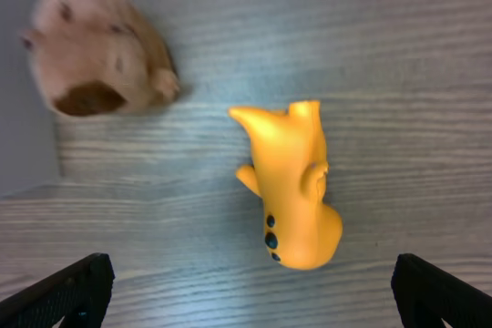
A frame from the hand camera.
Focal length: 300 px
**Question:** Horizontally in the photo, is the path from the brown plush animal to the yellow-orange toy to the right or to the left?
**Answer:** Right

**Question:** In the displayed image, does the brown plush animal lie down or up relative to the yellow-orange toy?
**Answer:** Up

